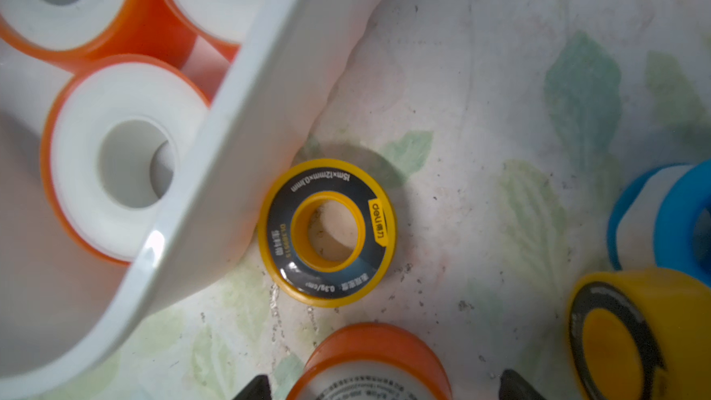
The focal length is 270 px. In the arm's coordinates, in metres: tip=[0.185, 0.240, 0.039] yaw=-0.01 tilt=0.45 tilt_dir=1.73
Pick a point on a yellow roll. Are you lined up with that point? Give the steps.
Yellow roll: at (664, 351)
Spot straight below the gripper: (379, 381)
Offset right in the image ≈ 0.076 m
Offset up in the image ≈ 0.022 m
Image right, in the arm's axes = (cos(yaw), sin(yaw)) = (cos(-0.01), sin(-0.01)) = (1.000, -0.010)
Image up, in the arm's axes = (-sin(yaw), cos(yaw)) = (0.010, 1.000)
Move = offset right × image right + offset up × image up = 0.076 × (1.000, -0.010) + 0.022 × (0.010, 1.000) = (0.076, 0.021) m
Target = tip + move = (0.185, 0.240) + (0.076, 0.021) = (0.261, 0.261) m
Distance to move = √(0.076² + 0.021²) = 0.079 m
Lined up (within 0.02 m)? 0.079 ≥ 0.02, so no
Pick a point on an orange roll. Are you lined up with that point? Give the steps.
Orange roll: at (70, 24)
Spot straight below the gripper: (379, 381)
Offset right in the image ≈ -0.110 m
Offset up in the image ≈ 0.117 m
Image right, in the arm's axes = (cos(yaw), sin(yaw)) = (cos(-0.01), sin(-0.01)) = (1.000, -0.010)
Image up, in the arm's axes = (-sin(yaw), cos(yaw)) = (0.010, 1.000)
Move = offset right × image right + offset up × image up = -0.110 × (1.000, -0.010) + 0.117 × (0.010, 1.000) = (-0.109, 0.118) m
Target = tip + move = (0.185, 0.240) + (-0.109, 0.118) = (0.076, 0.358) m
Distance to move = √((-0.109)² + 0.118²) = 0.161 m
Lined up (within 0.02 m)? 0.161 ≥ 0.02, so no
